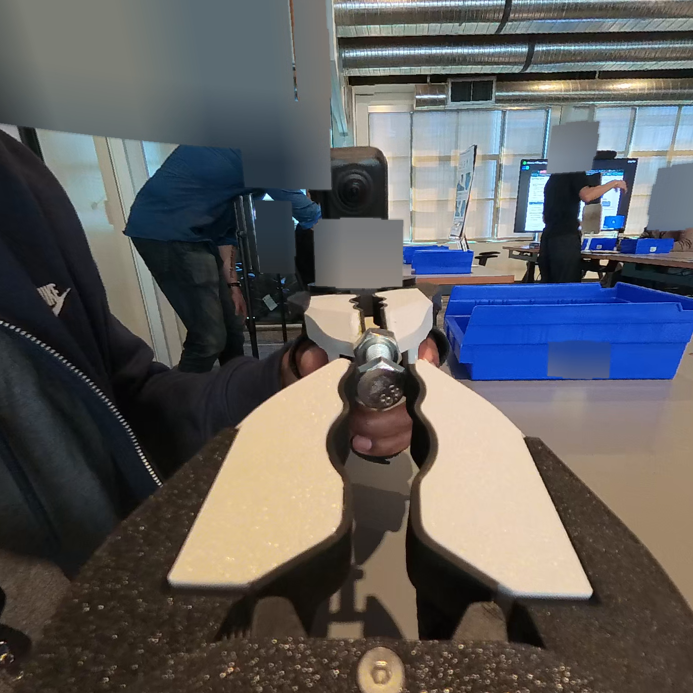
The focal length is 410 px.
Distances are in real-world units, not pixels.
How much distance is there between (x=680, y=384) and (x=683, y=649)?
580 mm

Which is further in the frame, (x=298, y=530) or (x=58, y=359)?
(x=58, y=359)

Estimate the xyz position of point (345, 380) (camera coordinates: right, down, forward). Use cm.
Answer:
(0.0, 1.1, 11.8)

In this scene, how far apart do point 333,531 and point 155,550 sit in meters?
0.03

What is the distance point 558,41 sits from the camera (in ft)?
15.35

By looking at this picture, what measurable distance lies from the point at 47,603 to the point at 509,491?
28.6 centimetres

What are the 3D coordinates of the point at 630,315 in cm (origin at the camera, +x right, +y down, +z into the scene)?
(34.7, -3.4, 47.5)

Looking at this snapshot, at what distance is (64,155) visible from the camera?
255.9cm

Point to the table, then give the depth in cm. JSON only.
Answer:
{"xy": [654, 455], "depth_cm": 33.2}

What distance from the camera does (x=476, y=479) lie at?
79 millimetres

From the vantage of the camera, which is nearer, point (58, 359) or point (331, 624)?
point (331, 624)

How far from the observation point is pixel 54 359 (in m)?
0.26

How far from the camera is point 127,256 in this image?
9.915 ft

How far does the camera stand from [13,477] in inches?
9.54

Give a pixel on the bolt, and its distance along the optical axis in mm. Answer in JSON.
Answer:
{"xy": [379, 389], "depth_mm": 134}

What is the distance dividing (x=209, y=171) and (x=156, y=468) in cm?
140.7

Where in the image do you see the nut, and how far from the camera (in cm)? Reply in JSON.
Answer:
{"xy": [378, 342], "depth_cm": 13.8}

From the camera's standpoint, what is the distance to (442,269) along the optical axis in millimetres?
1963

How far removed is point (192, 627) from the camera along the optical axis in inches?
2.17

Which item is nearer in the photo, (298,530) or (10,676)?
(298,530)
